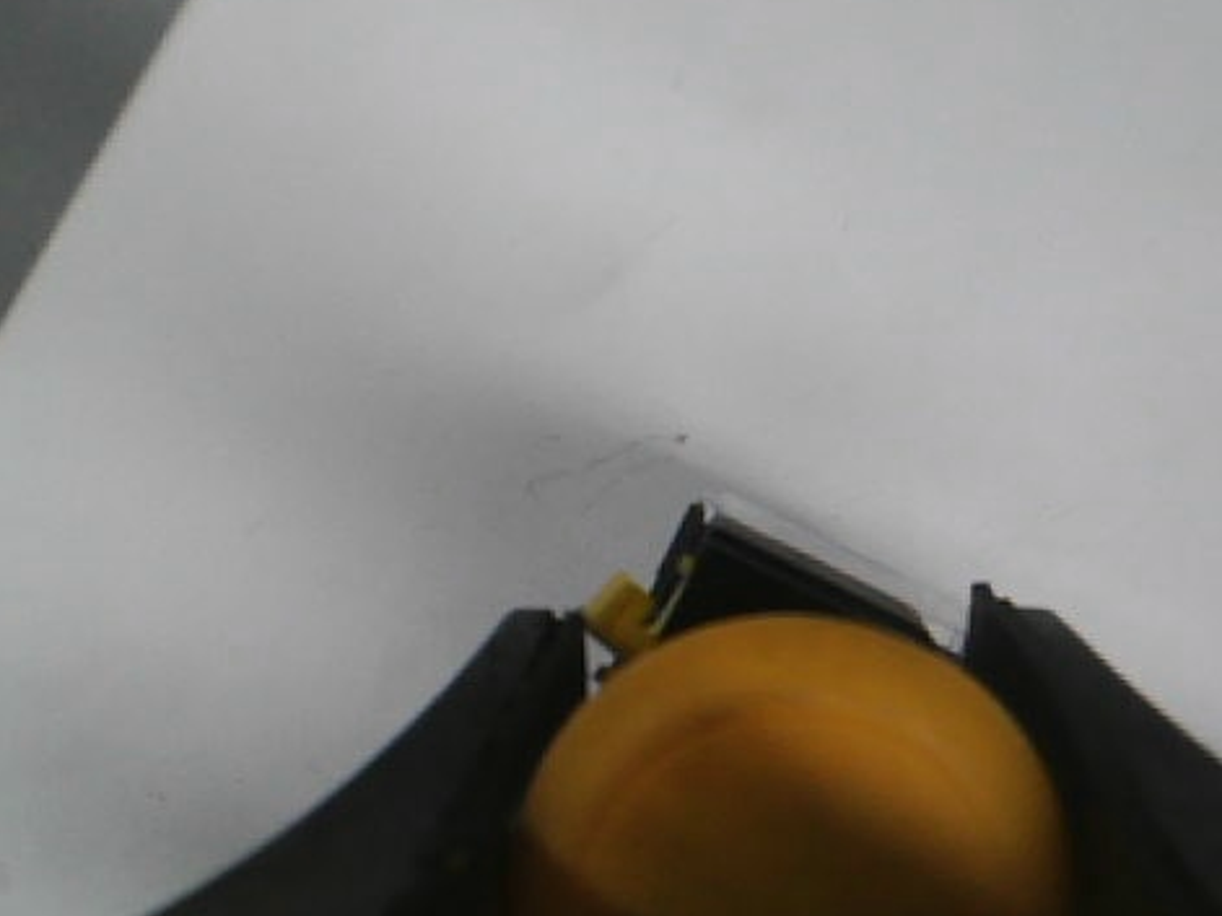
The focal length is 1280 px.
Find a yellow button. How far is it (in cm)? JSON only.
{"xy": [792, 857], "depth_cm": 8.6}
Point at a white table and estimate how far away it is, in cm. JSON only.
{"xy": [976, 201], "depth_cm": 19.4}
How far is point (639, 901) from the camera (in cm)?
8.5
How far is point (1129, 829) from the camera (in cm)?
7.6
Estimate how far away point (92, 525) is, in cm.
17.6
